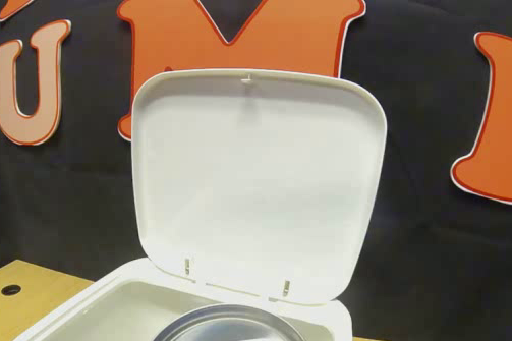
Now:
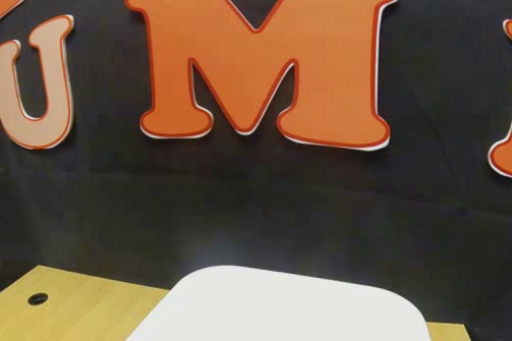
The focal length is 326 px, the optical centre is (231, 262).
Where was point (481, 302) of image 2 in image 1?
[445, 324]
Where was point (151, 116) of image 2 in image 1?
[128, 120]
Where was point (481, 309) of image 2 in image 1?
[445, 331]
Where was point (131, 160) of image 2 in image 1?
[108, 161]
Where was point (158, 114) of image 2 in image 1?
[134, 119]
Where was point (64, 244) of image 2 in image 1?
[41, 239]
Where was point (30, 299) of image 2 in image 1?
[3, 290]
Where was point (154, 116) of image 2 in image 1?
[130, 121]
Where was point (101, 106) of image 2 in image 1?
[86, 108]
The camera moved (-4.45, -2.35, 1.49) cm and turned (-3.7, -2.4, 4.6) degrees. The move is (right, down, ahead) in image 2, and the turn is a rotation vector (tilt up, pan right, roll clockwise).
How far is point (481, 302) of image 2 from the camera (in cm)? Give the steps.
Same point in image 1: (445, 324)
Lens distortion: too large to triangulate
Depth by eye ≈ 48.5 cm
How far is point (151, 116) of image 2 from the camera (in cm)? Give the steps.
Same point in image 1: (128, 120)
Lens distortion: too large to triangulate
Depth by eye ≈ 41.7 cm
